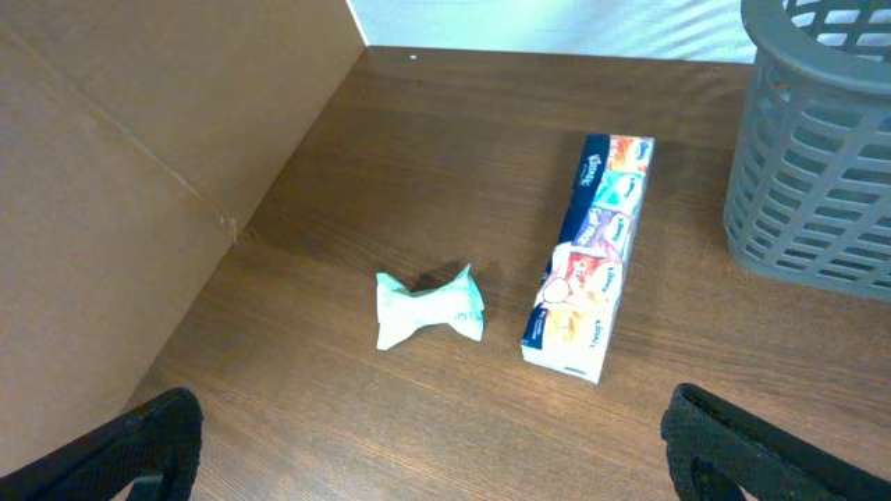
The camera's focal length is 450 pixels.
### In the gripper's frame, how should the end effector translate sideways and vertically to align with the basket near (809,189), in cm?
In the gripper's own frame, pointing the fingers straight at the basket near (809,189) calls for a shift of 24.2 cm to the right and 2.2 cm down.

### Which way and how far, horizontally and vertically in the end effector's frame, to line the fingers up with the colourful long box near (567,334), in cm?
Go 10.8 cm to the right and 17.3 cm down.

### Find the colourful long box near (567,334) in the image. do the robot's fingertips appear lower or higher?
The robot's fingertips are lower in the image.

